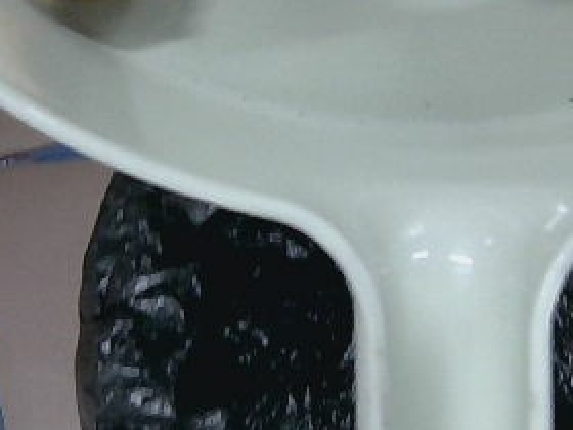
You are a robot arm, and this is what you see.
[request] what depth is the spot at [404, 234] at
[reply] Roughly 14.5 centimetres.
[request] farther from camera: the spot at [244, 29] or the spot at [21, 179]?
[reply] The spot at [21, 179].
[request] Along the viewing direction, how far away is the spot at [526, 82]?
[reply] Roughly 18.8 centimetres.
